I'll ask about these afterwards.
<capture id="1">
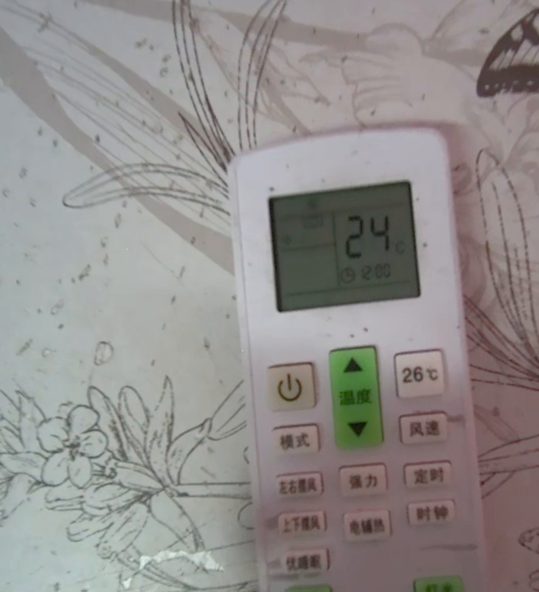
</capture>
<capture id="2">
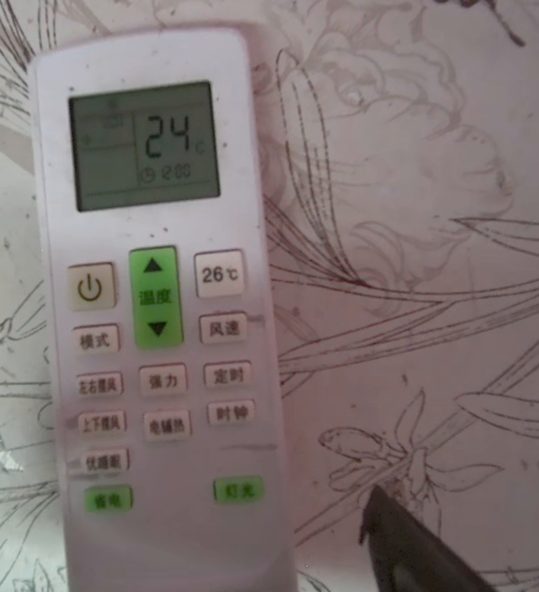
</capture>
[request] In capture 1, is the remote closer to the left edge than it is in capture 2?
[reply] No.
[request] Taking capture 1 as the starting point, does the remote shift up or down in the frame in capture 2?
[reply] Up.
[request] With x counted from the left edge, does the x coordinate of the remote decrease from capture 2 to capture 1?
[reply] No.
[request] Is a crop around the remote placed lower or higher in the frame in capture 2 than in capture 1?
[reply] Higher.
